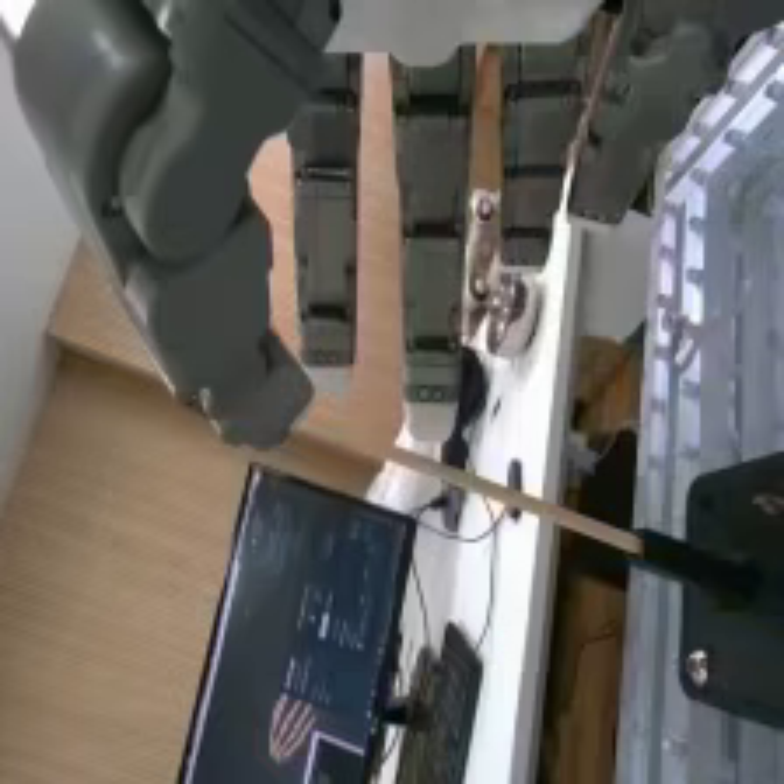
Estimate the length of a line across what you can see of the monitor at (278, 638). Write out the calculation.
True span ≈ 32.9 cm
Edge pixels: (214, 624), (392, 665)
Span in the image = √((392 - 214)² + (665 - 624)²) = 183 px
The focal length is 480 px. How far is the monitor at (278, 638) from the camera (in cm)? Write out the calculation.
Distance from the camera = focal length · true span / span in the image = 480 · 32.9 / 183 = 86.3 cm
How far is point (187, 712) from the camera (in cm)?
234.3
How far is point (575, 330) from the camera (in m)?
0.64
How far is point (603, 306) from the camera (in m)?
0.68
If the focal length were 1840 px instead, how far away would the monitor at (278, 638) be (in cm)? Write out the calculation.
Distance from the camera = focal length · true span / span in the image = 1840 · 32.9 / 183 = 330.8 cm
